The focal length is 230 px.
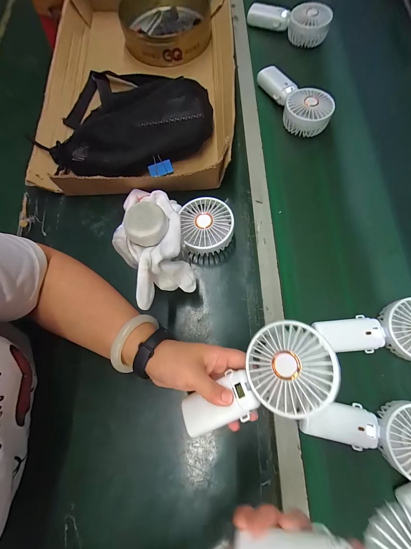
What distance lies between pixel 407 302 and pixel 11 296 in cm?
50.5

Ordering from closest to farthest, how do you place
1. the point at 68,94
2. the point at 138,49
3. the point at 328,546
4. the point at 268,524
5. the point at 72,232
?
1. the point at 328,546
2. the point at 268,524
3. the point at 72,232
4. the point at 138,49
5. the point at 68,94

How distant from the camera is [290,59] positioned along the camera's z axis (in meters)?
0.567

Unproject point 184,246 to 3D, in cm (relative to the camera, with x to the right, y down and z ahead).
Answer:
(-3.0, -4.1, 33.1)

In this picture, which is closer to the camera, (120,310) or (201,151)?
(120,310)

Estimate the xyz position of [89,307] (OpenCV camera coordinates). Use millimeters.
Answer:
(-144, 40, 286)

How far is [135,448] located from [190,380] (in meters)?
0.150

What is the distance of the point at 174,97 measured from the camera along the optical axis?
0.386 m

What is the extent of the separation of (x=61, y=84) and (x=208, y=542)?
2.946 feet

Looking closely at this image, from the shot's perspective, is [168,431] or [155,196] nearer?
[155,196]

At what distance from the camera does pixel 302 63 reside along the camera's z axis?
0.552 metres

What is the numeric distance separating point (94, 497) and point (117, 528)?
0.150ft

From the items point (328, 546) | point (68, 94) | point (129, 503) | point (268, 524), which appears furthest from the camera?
point (68, 94)

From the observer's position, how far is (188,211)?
353 mm

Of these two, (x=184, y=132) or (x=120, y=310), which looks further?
(x=184, y=132)

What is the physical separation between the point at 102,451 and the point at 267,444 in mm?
216

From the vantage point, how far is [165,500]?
11.14 inches

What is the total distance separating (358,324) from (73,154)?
51.8 centimetres

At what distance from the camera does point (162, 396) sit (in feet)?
1.018

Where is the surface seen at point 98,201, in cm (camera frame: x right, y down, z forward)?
(-19.3, -13.1, 41.6)

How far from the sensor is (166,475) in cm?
29.1

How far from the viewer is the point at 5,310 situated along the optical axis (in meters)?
0.247

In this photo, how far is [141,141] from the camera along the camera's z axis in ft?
1.254
